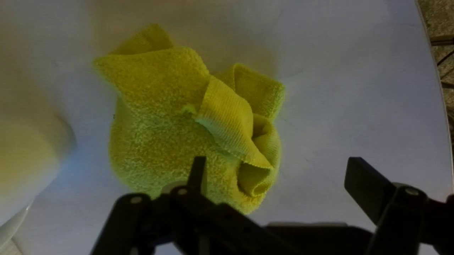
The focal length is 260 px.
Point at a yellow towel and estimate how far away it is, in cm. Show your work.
Position in the image: (191, 113)
Endpoints: (118, 94), (277, 169)
Span in the image = √((277 − 118)² + (169 − 94)²) = 176 px
Real span ≈ 13.4 cm
Distance from the camera = focal length × real span ÷ span in the image = 260 × 13.4 ÷ 176 = 19.8 cm
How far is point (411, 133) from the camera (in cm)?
25.3
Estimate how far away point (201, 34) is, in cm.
23.5
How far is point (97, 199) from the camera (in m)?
0.275
